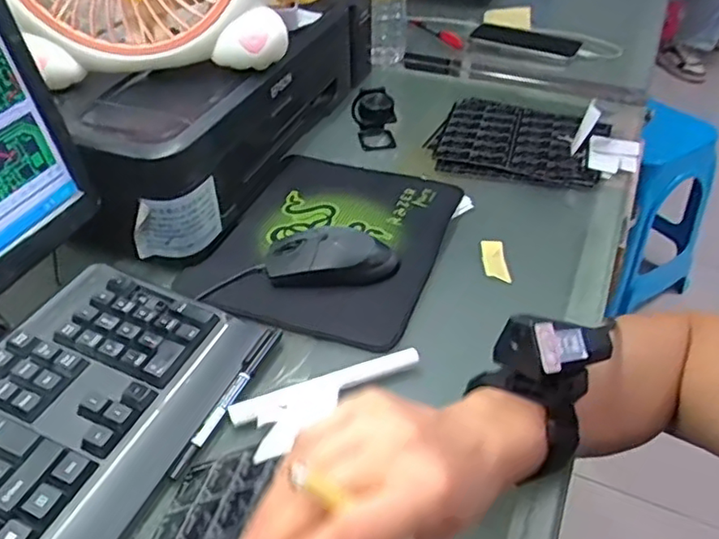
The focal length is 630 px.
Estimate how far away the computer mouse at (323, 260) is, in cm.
55.6
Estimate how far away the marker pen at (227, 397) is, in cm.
46.4
